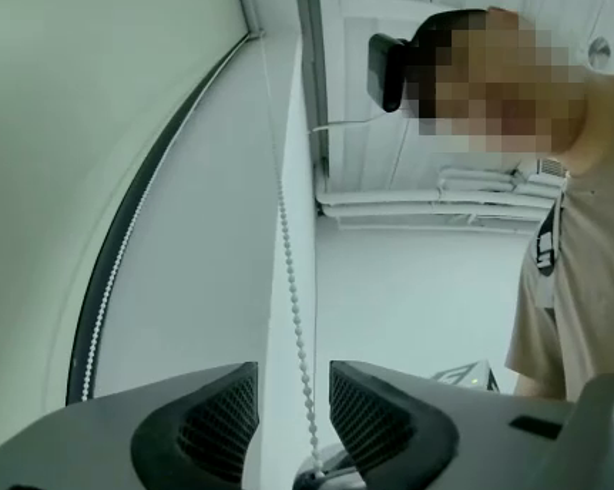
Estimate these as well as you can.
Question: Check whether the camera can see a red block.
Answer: No.

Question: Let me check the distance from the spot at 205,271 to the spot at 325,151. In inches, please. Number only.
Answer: 69.0

